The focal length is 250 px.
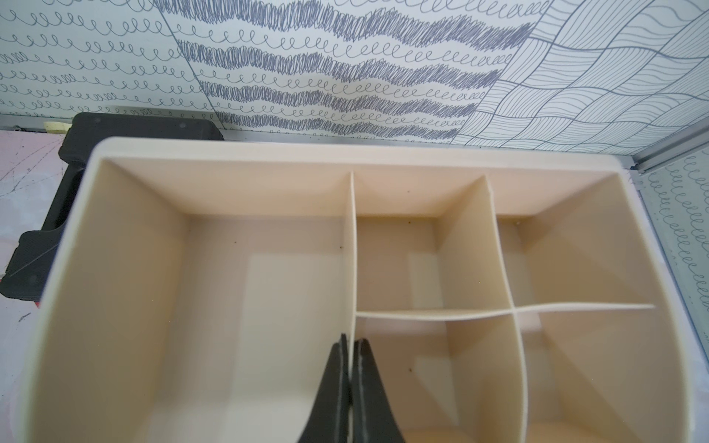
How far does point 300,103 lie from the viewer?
383mm

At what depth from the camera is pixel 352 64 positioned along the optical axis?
1.053 ft

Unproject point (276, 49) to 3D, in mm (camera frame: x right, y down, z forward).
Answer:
(-90, -191, 305)

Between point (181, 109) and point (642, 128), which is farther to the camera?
point (642, 128)

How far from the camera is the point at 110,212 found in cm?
10.7

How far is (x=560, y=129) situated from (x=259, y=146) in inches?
20.67

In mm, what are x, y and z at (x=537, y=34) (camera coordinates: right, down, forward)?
(215, -193, 283)

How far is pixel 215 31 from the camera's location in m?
0.287

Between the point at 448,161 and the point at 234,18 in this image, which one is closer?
the point at 448,161

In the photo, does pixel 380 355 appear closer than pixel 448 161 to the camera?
No

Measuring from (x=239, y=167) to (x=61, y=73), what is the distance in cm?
45.1

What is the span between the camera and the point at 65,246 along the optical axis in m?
0.092

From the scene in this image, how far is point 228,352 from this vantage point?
0.468 ft

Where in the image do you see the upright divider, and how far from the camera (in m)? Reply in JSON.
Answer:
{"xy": [352, 250], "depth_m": 0.107}

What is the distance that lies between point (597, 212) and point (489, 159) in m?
0.067

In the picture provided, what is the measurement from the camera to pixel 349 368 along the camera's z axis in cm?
8.1

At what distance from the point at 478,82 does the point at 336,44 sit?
20.0cm

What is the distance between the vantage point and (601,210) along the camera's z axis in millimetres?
122
